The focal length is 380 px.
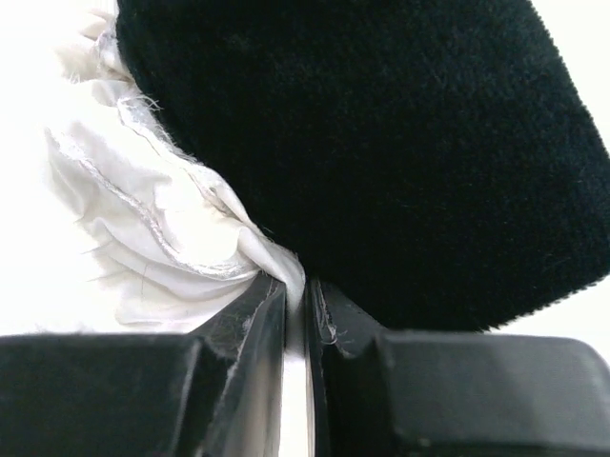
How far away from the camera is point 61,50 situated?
0.147m

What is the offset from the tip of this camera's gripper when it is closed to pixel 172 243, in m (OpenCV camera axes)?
(-0.038, -0.015, -0.033)

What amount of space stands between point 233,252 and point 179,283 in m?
0.022

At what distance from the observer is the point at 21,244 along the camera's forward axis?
139mm

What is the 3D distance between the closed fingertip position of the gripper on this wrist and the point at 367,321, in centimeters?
6.0

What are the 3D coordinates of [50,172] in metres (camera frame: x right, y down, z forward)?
(-0.094, -0.022, 0.139)

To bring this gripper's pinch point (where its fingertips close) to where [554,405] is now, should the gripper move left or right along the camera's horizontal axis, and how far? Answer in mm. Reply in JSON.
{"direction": "right", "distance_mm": 24}

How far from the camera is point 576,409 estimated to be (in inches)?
1.27

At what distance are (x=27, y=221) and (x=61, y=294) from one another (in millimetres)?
30

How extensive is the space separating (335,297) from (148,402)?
0.080 metres

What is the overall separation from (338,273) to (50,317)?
10.6 centimetres

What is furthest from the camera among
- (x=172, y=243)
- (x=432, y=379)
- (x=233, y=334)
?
(x=172, y=243)

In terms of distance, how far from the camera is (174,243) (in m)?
0.116

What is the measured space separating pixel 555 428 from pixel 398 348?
0.014 meters

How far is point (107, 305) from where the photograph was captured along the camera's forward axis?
13.5 centimetres

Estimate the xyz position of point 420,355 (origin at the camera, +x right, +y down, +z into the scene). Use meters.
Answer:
(0.011, 0.011, 0.035)

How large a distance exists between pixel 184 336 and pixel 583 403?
0.036 metres

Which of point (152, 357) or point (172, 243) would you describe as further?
point (172, 243)

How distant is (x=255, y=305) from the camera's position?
0.102 metres

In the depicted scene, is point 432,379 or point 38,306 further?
point 38,306

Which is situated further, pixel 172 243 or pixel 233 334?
pixel 172 243

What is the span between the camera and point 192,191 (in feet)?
0.395

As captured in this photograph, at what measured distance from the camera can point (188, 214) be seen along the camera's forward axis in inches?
4.69

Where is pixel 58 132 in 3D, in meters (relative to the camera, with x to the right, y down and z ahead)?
(-0.085, -0.035, 0.130)

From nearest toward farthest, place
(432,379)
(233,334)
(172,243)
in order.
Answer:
(432,379), (233,334), (172,243)

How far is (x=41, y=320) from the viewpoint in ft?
0.449
